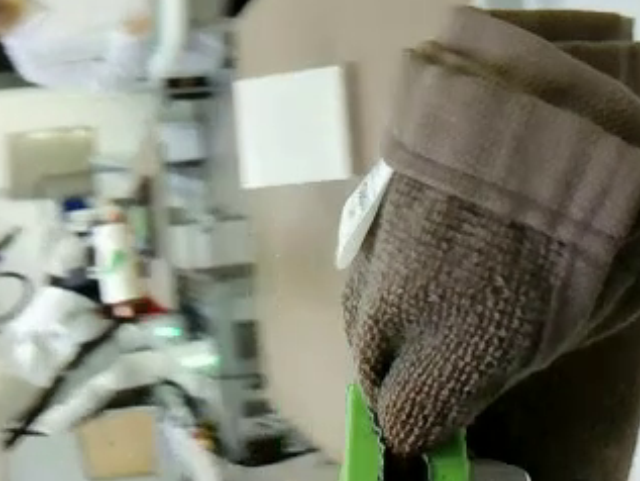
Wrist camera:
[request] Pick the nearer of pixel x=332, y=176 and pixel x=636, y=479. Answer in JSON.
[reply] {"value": "pixel x=636, y=479"}
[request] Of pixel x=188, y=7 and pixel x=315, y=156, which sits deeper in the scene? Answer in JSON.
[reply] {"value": "pixel x=188, y=7"}
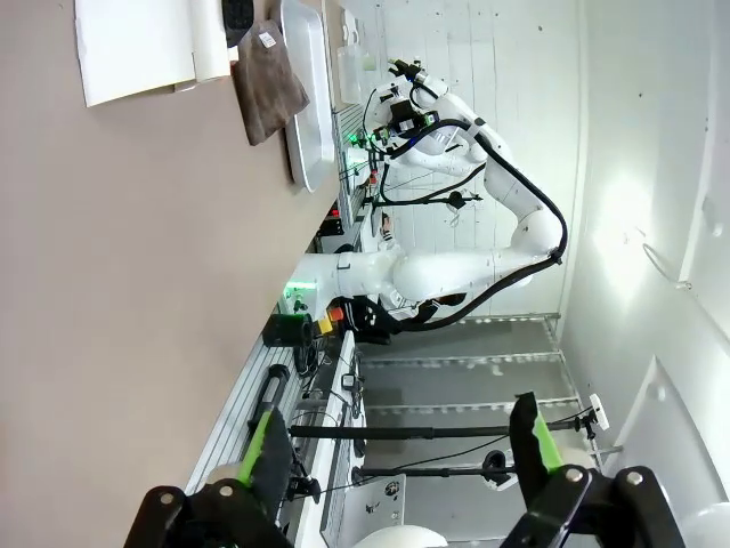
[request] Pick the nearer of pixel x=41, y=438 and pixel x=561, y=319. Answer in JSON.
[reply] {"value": "pixel x=41, y=438"}
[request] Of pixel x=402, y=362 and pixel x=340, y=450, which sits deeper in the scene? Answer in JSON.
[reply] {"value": "pixel x=402, y=362"}
